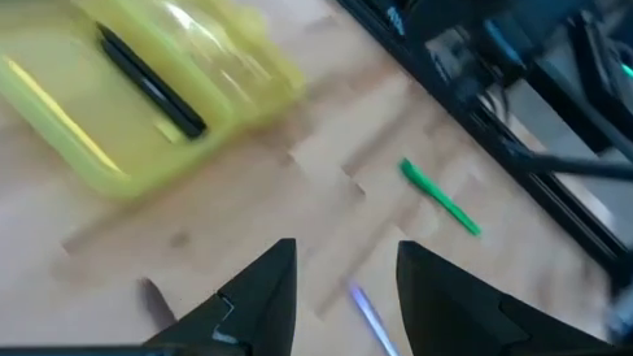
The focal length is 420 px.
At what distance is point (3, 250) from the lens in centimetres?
26.0

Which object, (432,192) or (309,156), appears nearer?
(309,156)

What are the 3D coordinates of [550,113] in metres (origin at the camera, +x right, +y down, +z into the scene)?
(0.490, -0.134, 0.885)

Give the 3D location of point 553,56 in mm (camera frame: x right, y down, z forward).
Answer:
(505, -259, 903)

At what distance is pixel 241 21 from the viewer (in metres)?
0.514

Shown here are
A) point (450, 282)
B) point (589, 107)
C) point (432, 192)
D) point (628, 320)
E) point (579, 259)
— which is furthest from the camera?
point (589, 107)

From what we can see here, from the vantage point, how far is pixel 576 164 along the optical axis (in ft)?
1.991

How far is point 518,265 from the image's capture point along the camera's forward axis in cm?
53.8

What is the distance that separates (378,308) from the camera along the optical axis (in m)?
0.387

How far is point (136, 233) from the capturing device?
31.0cm

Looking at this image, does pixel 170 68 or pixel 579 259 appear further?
pixel 579 259

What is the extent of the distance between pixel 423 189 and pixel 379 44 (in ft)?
0.891

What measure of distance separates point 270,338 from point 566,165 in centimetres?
66.1

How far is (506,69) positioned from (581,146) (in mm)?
410

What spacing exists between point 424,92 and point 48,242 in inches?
21.58

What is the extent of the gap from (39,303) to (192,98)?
0.694ft

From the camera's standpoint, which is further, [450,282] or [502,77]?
[502,77]

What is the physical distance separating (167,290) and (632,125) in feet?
3.065

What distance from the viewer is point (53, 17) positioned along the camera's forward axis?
0.372m

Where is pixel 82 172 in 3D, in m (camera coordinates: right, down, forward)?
(-0.176, -0.004, 0.311)

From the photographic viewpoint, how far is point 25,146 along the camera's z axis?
30.2cm

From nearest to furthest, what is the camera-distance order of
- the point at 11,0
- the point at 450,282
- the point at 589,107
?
the point at 450,282 < the point at 11,0 < the point at 589,107

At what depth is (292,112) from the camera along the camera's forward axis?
18.70 inches
